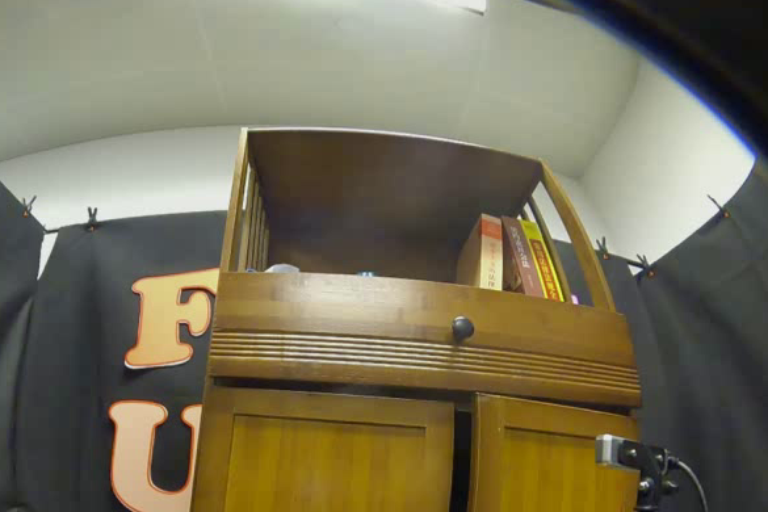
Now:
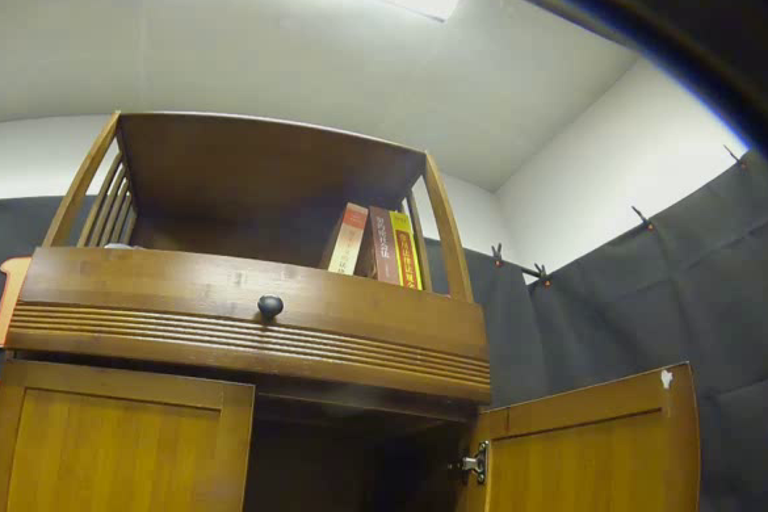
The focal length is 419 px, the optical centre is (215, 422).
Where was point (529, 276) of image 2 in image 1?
[634, 267]
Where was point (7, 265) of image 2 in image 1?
[139, 286]
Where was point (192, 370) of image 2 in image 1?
[393, 391]
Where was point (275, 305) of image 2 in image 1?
[465, 327]
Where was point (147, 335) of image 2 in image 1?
[350, 359]
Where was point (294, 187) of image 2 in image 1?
[422, 197]
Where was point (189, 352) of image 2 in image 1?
[390, 374]
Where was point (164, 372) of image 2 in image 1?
[369, 393]
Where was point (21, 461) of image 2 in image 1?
[235, 484]
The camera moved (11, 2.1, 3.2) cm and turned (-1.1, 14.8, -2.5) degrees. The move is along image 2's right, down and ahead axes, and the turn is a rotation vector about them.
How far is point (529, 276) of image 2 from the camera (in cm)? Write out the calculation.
Same point in image 1: (634, 267)
Lens distortion: too large to triangulate
Depth ≈ 104.8 cm
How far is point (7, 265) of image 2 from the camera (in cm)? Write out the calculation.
Same point in image 1: (139, 286)
Lens distortion: too large to triangulate
Depth ≈ 101.9 cm
